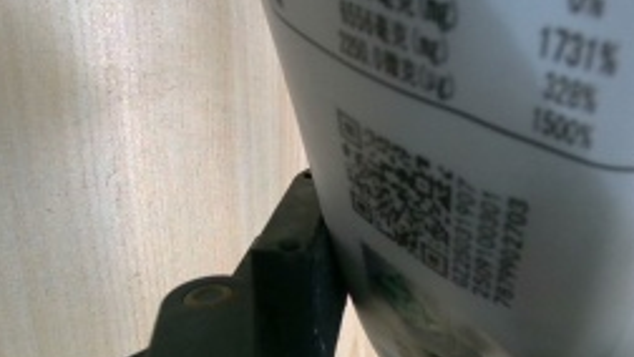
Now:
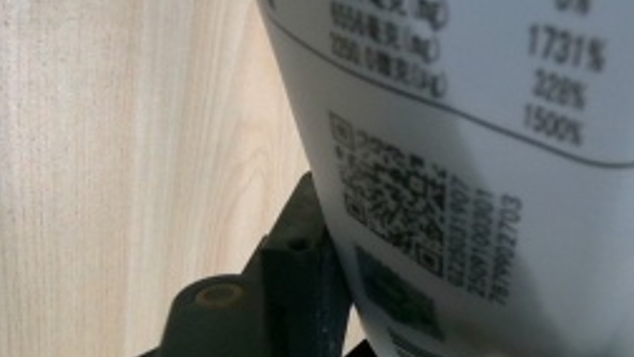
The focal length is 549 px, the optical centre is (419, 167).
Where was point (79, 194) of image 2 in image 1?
[195, 253]
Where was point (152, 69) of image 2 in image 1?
[247, 127]
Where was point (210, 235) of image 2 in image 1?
hidden
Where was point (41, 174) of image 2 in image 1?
[160, 236]
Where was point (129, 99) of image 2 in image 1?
[230, 157]
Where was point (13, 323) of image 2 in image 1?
out of view
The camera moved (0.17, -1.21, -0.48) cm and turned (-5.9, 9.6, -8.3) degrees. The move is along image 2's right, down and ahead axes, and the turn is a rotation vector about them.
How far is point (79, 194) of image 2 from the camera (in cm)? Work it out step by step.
Same point in image 1: (195, 253)
Lens distortion: small
Without the rotation = (195, 253) rotated by (5.9, -9.6, 8.3) degrees = (74, 158)
Parallax in y = 158 - 194 = -36 px
Pixels from centre = 158 - 167 = -9 px
Depth = (focal length * move down - pixels from centre * move ahead) / parallax = (549 * (-1.21) - (-9) * (-0.48)) / (-36) = (-664.29 - 4.32) / (-36) = -668.61 / (-36) = 18.6 cm
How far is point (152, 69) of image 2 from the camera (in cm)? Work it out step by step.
Same point in image 1: (247, 127)
Lens distortion: small
Without the rotation = (247, 127) rotated by (5.9, -9.6, 8.3) degrees = (149, 31)
Parallax in y = 31 - 69 = -38 px
Pixels from centre = 31 - 167 = -136 px
Depth = (focal length * move down - pixels from centre * move ahead) / parallax = (549 * (-1.21) - (-136) * (-0.48)) / (-38) = (-664.29 - 65.28) / (-38) = -729.57 / (-38) = 19.2 cm
